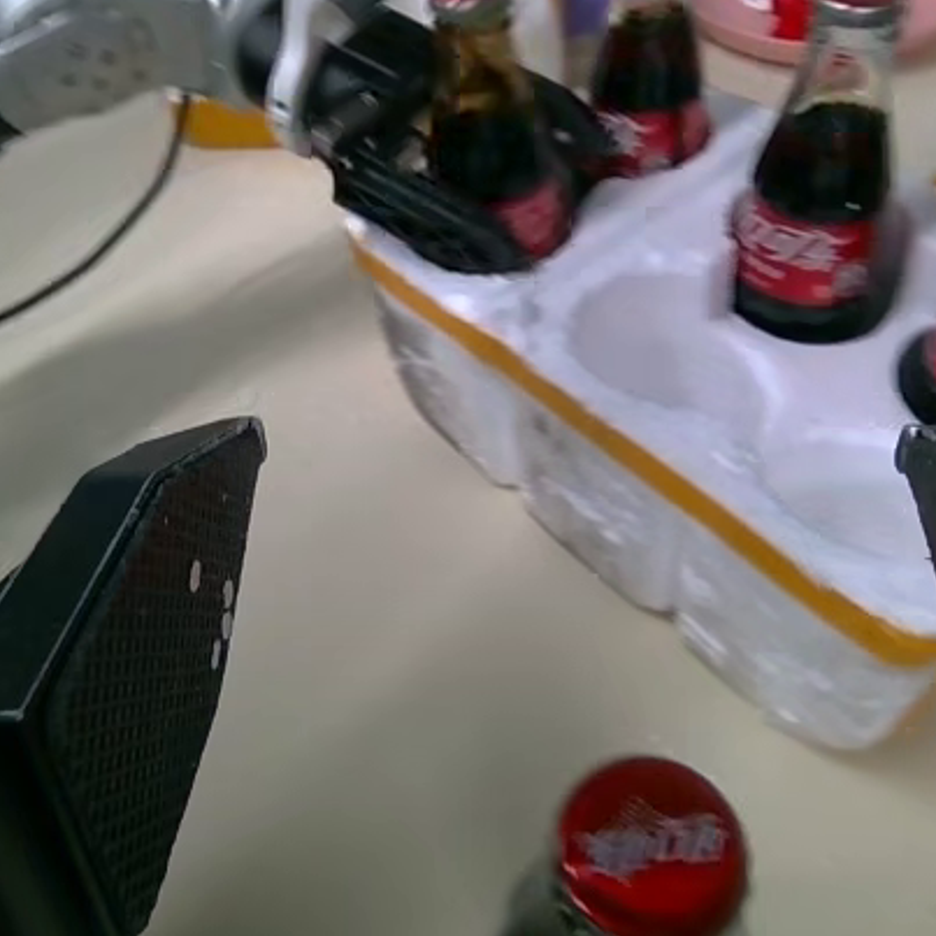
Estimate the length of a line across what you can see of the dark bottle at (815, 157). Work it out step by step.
True size ≈ 4.1 cm
Edges: (760, 155), (893, 161)
Apparent size = √((893 − 760)² + (161 − 155)²) = 133 px
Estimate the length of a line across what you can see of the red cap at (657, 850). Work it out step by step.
True size ≈ 2.5 cm
Edges: (560, 850), (746, 850)
Apparent size = 746 − 560 = 186 px
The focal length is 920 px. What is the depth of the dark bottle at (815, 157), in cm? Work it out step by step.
Distance = focal length × true size / apparent size = 920 × 4.1 / 133 = 28.4 cm
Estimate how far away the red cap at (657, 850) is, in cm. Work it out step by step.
Distance = focal length × true size / apparent size = 920 × 2.5 / 186 = 12.4 cm
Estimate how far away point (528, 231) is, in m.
0.325
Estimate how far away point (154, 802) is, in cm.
6.9
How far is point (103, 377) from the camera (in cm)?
44.9
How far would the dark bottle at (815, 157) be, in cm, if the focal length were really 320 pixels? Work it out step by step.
Distance = focal length × true size / apparent size = 320 × 4.1 / 133 = 9.9 cm
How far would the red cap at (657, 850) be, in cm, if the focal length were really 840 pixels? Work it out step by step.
Distance = focal length × true size / apparent size = 840 × 2.5 / 186 = 11.3 cm
